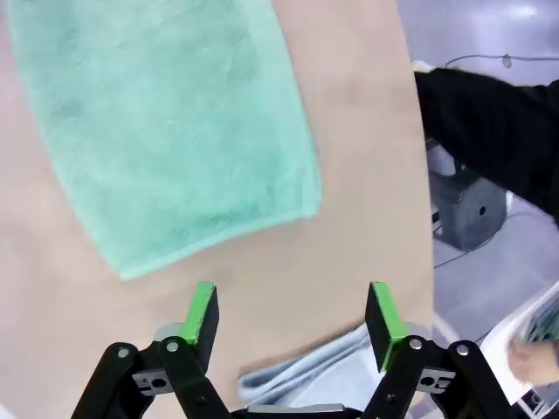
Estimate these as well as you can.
The green towel at (165, 122) and the surface at (342, 394) are 32.9cm apart.
The surface at (58, 58) and the surface at (540, 261) are 287.5cm apart.
The surface at (93, 179) and the surface at (267, 216) are 12.9cm apart.
